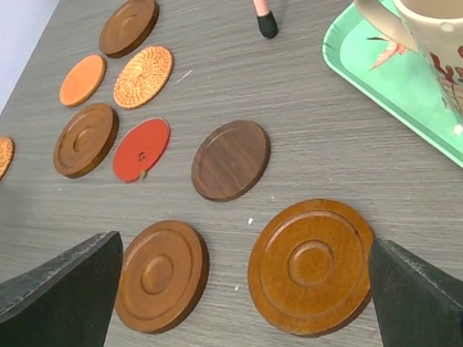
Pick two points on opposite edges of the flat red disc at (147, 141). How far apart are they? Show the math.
Real size ≈ 8.8 cm
Opposite edges: (117, 178), (165, 120)
Size in the image = √((165 − 117)² + (178 − 120)²) = 75 px
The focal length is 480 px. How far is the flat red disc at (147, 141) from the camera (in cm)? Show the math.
Depth = focal length × real size / size in the image = 480 × 8.8 / 75 = 56.3 cm
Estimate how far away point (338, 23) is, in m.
0.46
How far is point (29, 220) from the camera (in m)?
0.63
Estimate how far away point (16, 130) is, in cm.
76.1
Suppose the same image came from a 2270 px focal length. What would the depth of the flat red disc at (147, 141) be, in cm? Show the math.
Depth = focal length × real size / size in the image = 2270 × 8.8 / 75 = 266.3 cm
